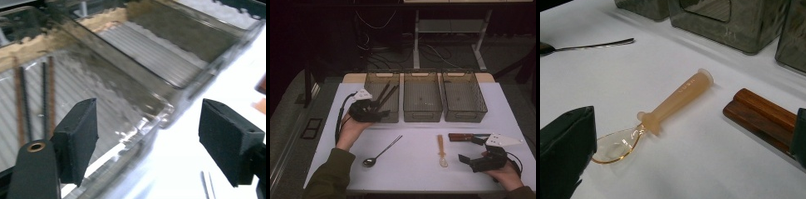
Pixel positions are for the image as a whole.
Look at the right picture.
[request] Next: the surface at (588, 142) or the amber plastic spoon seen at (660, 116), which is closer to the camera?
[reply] surface at (588, 142)
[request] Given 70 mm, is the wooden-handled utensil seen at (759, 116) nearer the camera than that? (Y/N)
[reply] N.
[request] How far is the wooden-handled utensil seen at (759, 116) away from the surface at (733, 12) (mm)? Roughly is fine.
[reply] 120
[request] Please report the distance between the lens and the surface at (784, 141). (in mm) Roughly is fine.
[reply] 141
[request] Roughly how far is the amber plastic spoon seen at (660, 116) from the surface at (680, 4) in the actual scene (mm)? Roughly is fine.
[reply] 169
